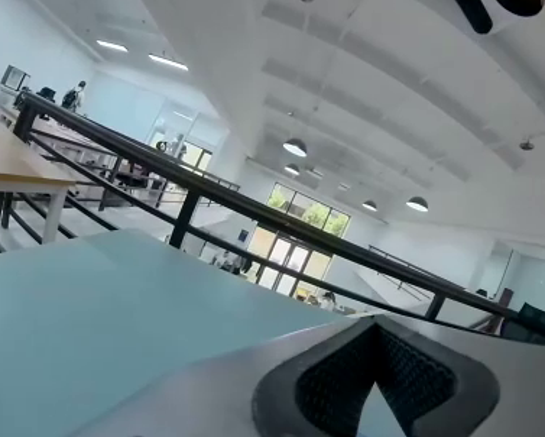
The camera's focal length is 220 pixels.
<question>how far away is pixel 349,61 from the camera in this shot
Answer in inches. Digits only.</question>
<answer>114.6</answer>
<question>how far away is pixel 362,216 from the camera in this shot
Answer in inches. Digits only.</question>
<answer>241.3</answer>
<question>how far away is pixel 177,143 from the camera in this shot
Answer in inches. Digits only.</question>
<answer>199.2</answer>
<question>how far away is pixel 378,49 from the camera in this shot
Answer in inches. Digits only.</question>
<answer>97.3</answer>
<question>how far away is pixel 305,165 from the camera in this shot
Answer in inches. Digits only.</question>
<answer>239.2</answer>
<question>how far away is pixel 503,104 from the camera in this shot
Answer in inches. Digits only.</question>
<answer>70.5</answer>
